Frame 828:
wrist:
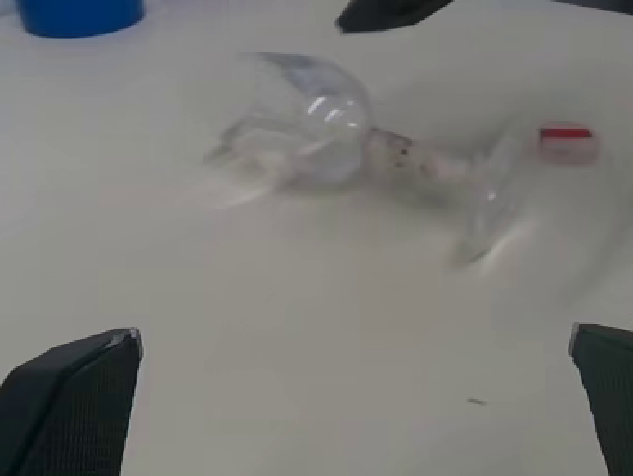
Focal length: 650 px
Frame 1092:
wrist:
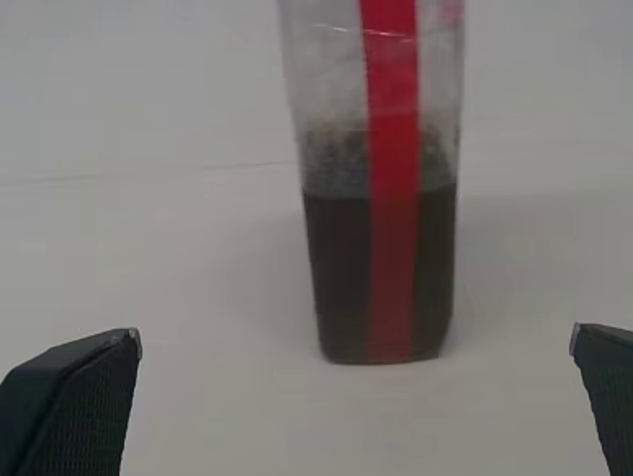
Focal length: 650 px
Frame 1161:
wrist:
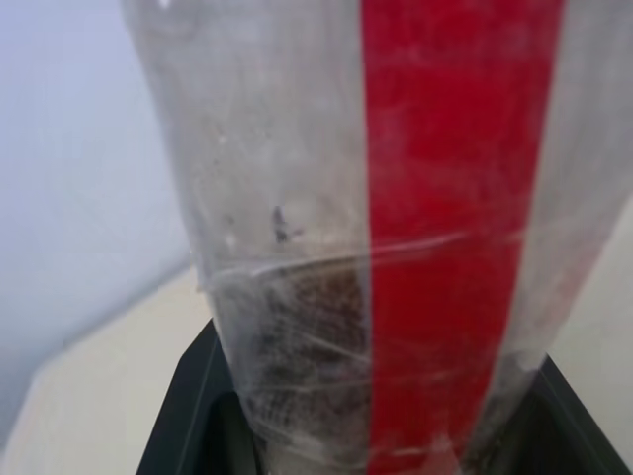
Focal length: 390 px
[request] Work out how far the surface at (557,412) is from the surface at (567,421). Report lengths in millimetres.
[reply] 2 millimetres
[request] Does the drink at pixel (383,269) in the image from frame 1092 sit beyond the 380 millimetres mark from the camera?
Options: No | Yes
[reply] No
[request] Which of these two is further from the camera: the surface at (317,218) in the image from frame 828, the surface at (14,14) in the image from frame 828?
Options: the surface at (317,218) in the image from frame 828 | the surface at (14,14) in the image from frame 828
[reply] the surface at (14,14) in the image from frame 828
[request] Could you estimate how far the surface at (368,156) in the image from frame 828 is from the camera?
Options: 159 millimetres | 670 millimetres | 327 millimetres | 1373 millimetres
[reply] 327 millimetres
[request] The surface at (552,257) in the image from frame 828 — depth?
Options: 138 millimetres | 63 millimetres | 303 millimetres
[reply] 303 millimetres
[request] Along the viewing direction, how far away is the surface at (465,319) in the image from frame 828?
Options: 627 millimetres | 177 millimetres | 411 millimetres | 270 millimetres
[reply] 270 millimetres
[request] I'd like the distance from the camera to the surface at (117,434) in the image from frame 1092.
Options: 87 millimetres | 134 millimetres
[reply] 87 millimetres
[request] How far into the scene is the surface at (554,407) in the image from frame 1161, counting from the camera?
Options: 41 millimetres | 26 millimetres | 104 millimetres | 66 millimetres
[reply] 66 millimetres
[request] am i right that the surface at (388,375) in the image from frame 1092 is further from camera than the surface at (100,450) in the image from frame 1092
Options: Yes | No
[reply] Yes
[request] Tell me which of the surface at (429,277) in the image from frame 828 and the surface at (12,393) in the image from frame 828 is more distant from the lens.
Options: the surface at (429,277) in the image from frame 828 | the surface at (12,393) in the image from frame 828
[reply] the surface at (429,277) in the image from frame 828
